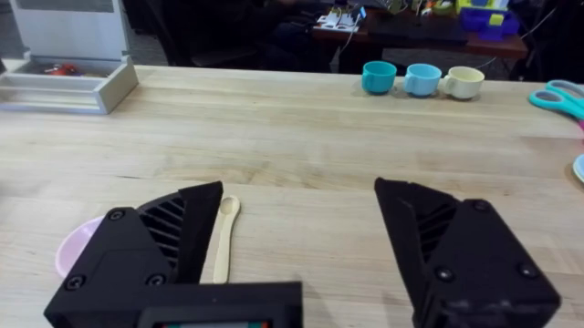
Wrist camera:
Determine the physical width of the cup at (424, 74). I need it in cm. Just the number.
5.2

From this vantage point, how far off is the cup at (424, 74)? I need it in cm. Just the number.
59.7

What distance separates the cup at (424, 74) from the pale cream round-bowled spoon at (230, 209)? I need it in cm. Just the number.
43.2

